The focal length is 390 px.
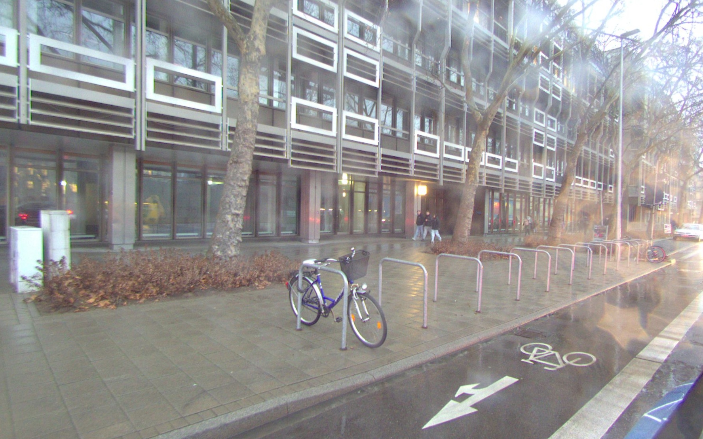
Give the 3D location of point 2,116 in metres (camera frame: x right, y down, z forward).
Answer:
(-7.94, -2.26, 8.73)

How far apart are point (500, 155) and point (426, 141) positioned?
698 centimetres

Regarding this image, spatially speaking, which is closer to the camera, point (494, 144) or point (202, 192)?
point (202, 192)

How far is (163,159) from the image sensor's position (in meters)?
15.2

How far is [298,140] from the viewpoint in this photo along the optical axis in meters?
14.9

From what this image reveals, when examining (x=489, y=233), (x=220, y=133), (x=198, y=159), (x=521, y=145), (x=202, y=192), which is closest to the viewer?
(x=220, y=133)

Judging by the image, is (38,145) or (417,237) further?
(417,237)

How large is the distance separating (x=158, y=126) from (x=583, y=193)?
38717mm

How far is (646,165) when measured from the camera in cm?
4564

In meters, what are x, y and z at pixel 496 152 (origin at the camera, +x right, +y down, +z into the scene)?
(10.26, -4.56, 28.20)

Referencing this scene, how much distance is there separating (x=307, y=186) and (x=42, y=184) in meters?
9.30

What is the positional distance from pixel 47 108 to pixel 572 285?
13.8 m

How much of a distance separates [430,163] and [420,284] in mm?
14165

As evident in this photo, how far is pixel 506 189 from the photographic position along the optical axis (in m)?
26.4

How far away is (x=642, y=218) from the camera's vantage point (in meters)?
51.0

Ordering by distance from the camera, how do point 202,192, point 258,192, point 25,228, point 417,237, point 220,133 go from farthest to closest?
point 417,237
point 258,192
point 202,192
point 220,133
point 25,228

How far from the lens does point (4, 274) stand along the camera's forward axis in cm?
745

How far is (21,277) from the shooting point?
20.4ft

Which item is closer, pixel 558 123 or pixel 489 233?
pixel 489 233

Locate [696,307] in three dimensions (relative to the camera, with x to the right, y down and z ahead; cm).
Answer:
(613, 151, 716)

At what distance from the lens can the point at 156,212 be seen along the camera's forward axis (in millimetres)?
31302

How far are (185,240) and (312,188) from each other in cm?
548

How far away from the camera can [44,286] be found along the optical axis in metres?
6.13
